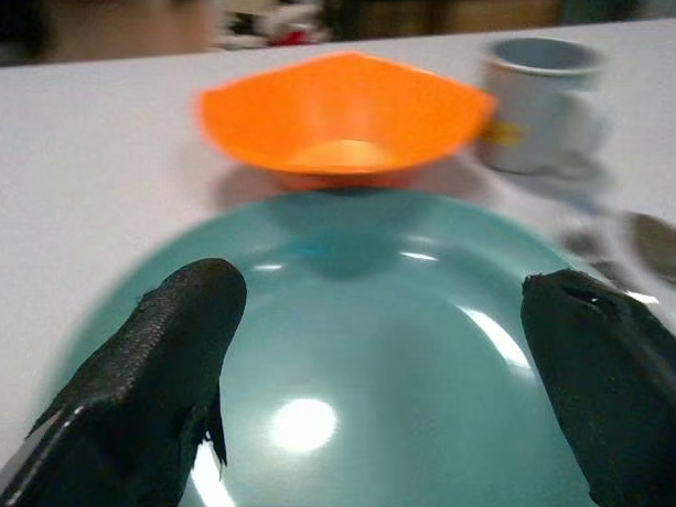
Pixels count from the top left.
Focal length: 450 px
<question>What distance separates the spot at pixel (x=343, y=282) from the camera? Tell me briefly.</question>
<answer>The spot at pixel (x=343, y=282) sits about 24.4 cm away.</answer>
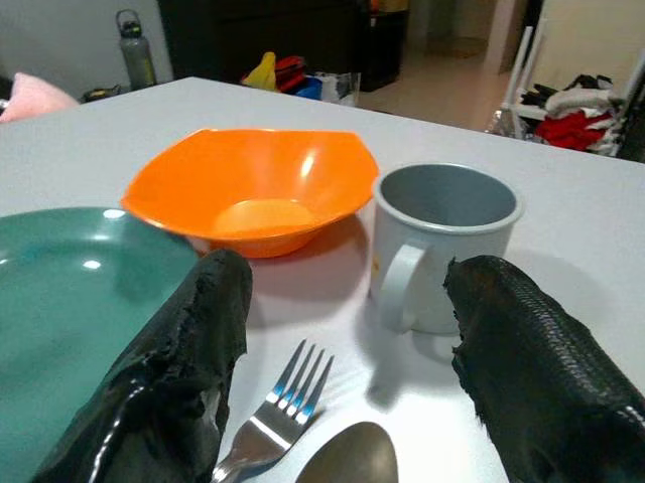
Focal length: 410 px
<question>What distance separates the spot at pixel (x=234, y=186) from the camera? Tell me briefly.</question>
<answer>The spot at pixel (x=234, y=186) sits about 36.0 cm away.</answer>
